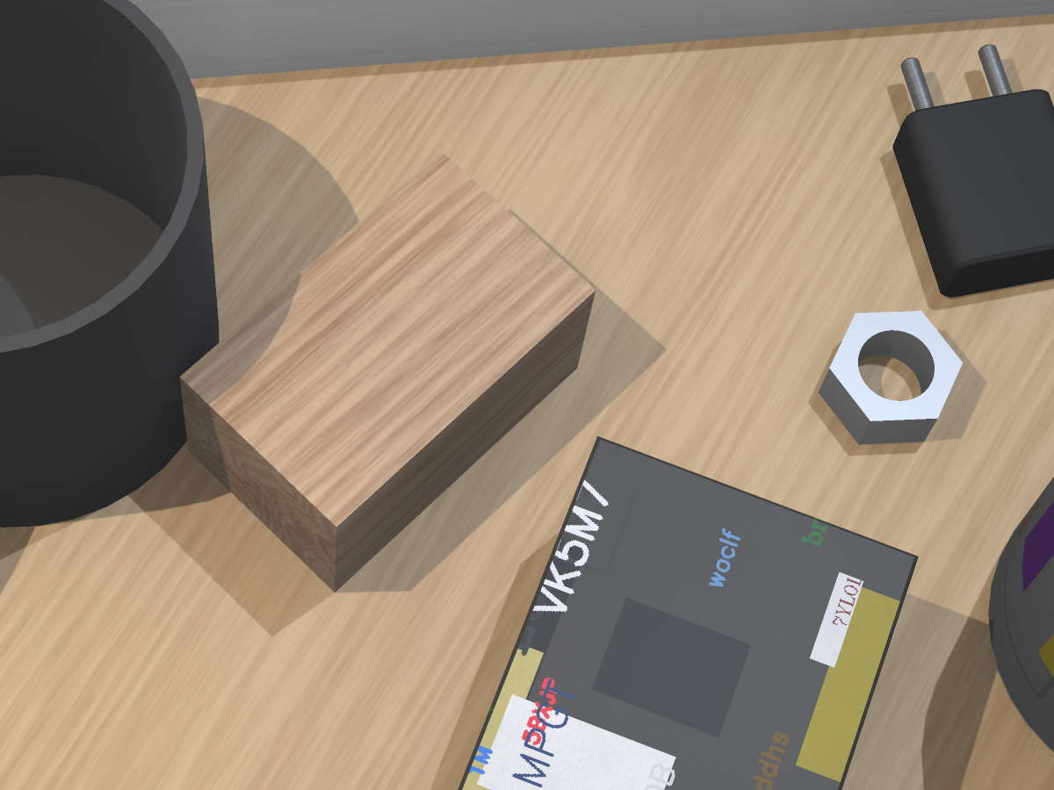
> What's the spatial distance between the surface at (x=286, y=343) and the plug seen at (x=981, y=182) (meters)?
0.162 m
> Give an estimate of the distance between the block seen at (x=386, y=369) and the nut seen at (x=906, y=347). Give it in meters.
0.122 m
> What depth would a depth sensor at the camera report for the plug seen at (x=981, y=182) (meters)?
0.566 m
> what's the real distance the surface at (x=520, y=25) to the surface at (x=241, y=30)
Give it in meters.
0.064 m
> So how far is the surface at (x=736, y=121) from the surface at (x=487, y=447) (meters)?
0.102 m
